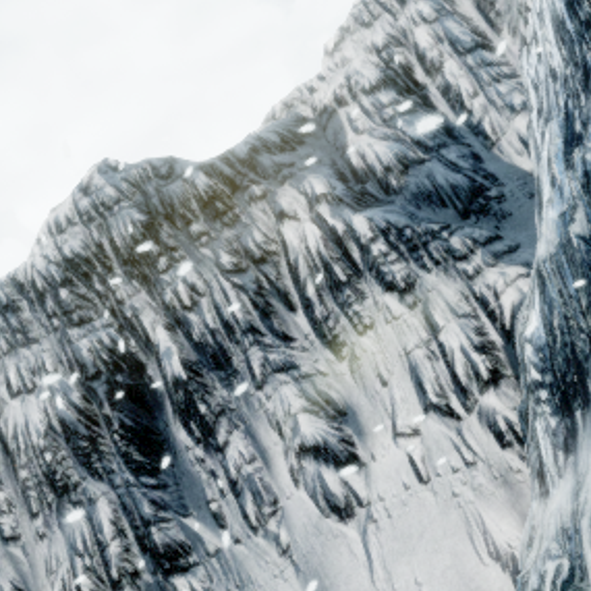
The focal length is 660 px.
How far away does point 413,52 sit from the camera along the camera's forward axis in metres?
9.47

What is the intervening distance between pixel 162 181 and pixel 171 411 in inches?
113

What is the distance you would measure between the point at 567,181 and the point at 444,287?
183 cm

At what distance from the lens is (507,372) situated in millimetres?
5686

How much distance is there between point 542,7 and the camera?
5725mm

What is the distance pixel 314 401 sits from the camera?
6.55m

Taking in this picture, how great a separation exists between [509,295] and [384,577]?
2.82 meters

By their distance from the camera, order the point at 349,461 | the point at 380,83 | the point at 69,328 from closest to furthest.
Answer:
the point at 349,461 < the point at 69,328 < the point at 380,83

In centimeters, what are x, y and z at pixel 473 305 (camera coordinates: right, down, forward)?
(173, 10, 634)

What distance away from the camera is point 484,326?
614 cm

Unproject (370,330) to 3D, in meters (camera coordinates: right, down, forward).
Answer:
(0.77, 0.37, 6.73)

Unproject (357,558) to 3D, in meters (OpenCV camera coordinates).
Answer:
(0.52, 2.30, 5.51)

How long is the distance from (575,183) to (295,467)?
349 centimetres

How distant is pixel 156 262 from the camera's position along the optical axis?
7.94 m

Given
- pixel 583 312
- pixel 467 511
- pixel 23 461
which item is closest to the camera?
pixel 583 312

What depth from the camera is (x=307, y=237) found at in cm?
762

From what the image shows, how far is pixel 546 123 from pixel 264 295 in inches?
130

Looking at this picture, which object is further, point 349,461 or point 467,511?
point 349,461

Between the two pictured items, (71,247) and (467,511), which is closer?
(467,511)

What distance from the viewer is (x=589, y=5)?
5113 millimetres

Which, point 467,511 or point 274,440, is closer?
point 467,511

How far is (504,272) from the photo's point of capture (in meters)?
6.34

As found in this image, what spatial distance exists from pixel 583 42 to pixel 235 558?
5192mm
